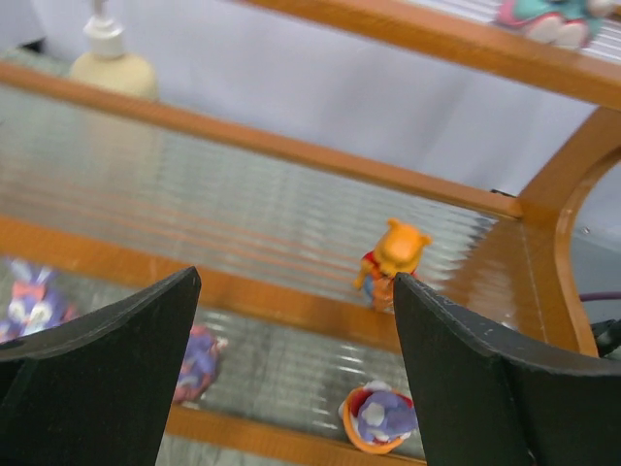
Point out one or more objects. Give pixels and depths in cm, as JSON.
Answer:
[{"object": "teal-and-pink toy", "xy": [543, 16], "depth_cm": 12.9}, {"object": "shelf", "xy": [291, 145], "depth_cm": 27.5}]

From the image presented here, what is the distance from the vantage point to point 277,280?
0.39m

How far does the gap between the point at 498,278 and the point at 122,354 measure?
27.3 cm

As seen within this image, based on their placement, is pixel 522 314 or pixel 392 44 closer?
pixel 392 44

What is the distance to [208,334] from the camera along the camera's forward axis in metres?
0.32

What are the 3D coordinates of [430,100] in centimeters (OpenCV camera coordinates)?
(15.3, -17.1, 47.8)

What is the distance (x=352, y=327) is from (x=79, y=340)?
14.2 cm

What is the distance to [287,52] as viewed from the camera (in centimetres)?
48.2

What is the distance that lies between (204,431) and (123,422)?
20.6 cm

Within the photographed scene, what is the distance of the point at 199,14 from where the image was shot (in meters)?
0.48

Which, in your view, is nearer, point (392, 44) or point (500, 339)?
point (500, 339)

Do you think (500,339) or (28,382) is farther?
(500,339)

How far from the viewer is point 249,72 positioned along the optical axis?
515mm

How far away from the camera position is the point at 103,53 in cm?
34.0

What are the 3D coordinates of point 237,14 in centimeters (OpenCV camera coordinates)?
(-8.9, -27.3, 46.4)

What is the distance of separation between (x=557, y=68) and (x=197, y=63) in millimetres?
505

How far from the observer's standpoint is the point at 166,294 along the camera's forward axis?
0.12m

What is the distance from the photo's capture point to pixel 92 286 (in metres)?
0.35
